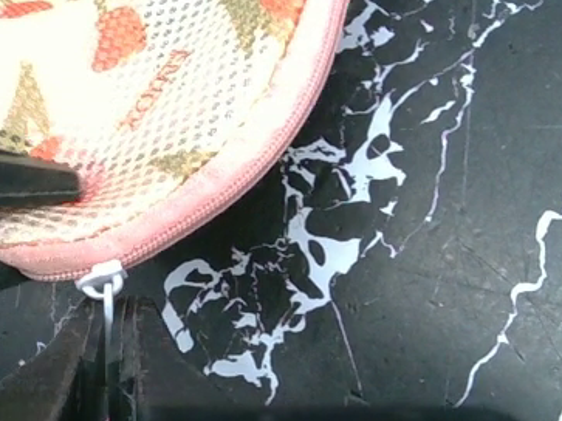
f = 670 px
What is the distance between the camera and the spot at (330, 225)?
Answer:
9.7 inches
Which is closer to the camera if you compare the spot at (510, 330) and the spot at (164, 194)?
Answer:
The spot at (164, 194)
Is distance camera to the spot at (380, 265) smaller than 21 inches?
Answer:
Yes
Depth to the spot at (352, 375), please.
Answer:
9.2 inches
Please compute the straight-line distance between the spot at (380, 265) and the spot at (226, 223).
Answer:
2.3 inches
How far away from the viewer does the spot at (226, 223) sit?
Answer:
10.1 inches
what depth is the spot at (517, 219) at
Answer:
9.1 inches
